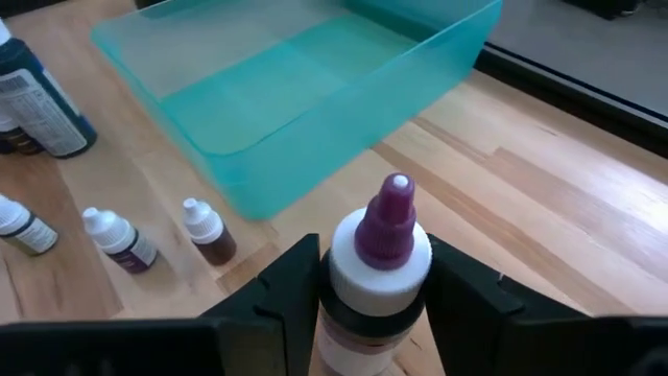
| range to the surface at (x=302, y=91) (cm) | 29.5 |
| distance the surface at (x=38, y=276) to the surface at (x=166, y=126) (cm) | 11.3 |
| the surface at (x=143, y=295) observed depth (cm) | 18.4 |
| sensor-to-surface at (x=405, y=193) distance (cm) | 7.2 |
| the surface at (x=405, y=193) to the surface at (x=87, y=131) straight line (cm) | 27.8 |
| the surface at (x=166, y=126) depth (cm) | 22.2 |
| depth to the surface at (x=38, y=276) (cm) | 19.2 |
